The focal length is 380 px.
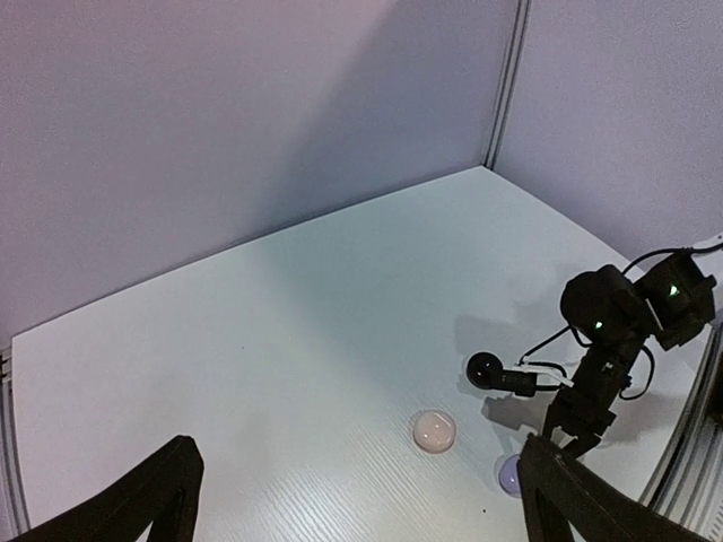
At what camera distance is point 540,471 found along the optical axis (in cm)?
8.5

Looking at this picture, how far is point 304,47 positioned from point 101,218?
1.282 feet

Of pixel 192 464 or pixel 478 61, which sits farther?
pixel 478 61

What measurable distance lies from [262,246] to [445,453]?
1.442 ft

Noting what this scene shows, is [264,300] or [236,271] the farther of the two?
[236,271]

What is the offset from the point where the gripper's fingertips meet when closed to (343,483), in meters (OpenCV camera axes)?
(-0.015, 0.180, 0.274)

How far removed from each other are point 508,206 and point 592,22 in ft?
1.551

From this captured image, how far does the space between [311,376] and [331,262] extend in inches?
8.64

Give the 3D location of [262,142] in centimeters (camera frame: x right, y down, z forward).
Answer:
(-15.0, -19.3, 57.1)

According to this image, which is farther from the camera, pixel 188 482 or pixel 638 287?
pixel 638 287

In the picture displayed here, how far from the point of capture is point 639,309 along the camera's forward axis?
290 mm

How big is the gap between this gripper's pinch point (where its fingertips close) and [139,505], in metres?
0.056

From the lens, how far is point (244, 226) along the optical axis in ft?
2.116

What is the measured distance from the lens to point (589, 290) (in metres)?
0.321

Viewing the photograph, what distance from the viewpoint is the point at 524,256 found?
0.680 meters

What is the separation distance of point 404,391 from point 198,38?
52.5cm

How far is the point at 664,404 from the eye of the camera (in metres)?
0.437

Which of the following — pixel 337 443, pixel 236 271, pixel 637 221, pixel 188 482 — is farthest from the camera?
pixel 637 221

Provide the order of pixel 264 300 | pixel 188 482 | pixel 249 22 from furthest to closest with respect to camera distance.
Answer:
pixel 264 300 > pixel 249 22 > pixel 188 482

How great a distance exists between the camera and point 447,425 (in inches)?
16.01

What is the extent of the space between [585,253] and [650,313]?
1.526 ft

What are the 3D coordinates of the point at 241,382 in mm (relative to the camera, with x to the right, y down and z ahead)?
(-146, 145, 451)

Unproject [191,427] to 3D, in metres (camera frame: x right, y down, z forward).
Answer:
(-0.195, 0.189, 0.396)

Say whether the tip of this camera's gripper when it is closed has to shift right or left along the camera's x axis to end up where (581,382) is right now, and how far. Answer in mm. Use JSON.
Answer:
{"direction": "right", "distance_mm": 224}

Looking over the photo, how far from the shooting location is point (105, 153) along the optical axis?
0.421 meters

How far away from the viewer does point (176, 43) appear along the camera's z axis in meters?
0.398

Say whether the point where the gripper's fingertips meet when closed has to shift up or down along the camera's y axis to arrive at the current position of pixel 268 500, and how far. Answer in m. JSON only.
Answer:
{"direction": "down", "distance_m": 0.192}
